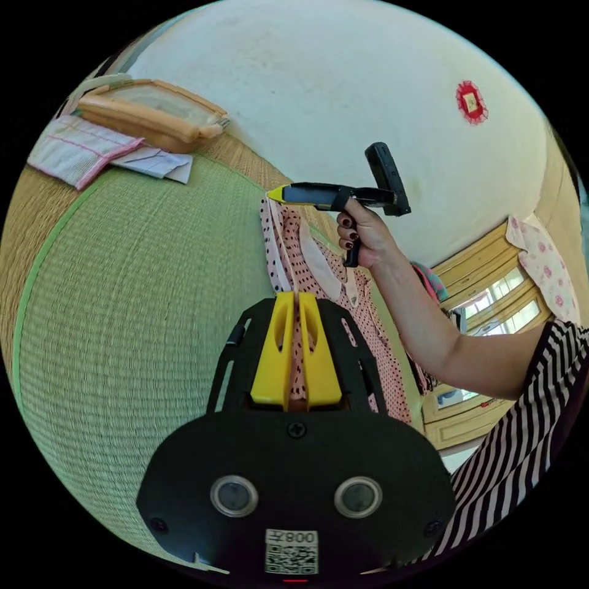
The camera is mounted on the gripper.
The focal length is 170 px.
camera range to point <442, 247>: 1378 mm.
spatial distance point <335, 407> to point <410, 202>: 1290 mm.
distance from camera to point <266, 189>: 440 mm.
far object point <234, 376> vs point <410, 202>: Point <410, 202>.
